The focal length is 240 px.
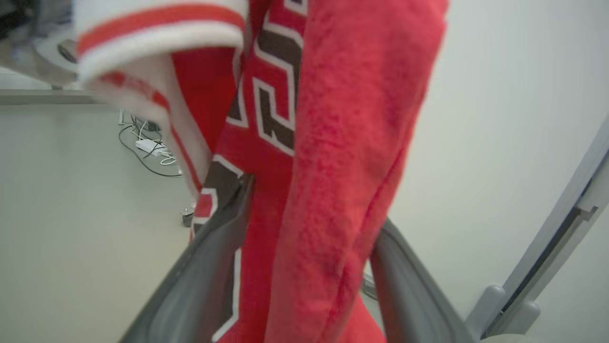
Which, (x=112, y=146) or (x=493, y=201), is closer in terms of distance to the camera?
(x=493, y=201)

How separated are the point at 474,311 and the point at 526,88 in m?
0.557

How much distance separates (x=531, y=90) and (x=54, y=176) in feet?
5.564

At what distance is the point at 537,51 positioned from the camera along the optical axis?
427mm

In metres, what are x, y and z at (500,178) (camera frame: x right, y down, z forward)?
(0.444, 0.019, 0.507)

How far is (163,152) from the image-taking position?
1422 millimetres

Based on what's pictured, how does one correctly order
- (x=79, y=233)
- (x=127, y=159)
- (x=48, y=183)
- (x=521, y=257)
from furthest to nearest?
(x=127, y=159), (x=48, y=183), (x=79, y=233), (x=521, y=257)

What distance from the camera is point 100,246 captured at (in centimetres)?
72.2

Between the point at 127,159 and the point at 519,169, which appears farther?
the point at 127,159

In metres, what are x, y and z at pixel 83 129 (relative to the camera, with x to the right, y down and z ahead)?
(-1.512, -0.279, 1.559)

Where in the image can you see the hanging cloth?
(343,119)

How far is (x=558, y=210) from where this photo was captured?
462 mm

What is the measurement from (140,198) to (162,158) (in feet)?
1.432

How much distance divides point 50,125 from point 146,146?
76.9 cm

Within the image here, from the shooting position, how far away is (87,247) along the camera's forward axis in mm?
709

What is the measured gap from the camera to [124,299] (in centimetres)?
58.7

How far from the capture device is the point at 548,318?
0.505 meters

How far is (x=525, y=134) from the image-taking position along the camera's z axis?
0.467 m
